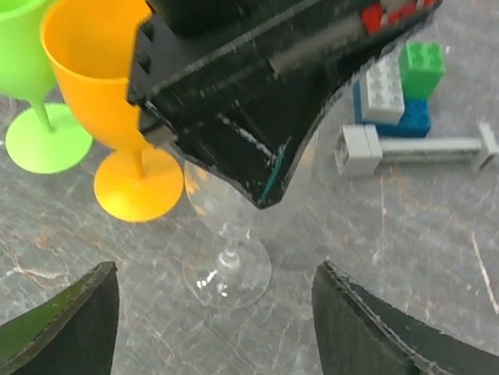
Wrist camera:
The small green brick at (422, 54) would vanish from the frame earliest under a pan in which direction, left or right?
Left.
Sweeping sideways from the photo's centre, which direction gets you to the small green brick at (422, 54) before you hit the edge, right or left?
Right.
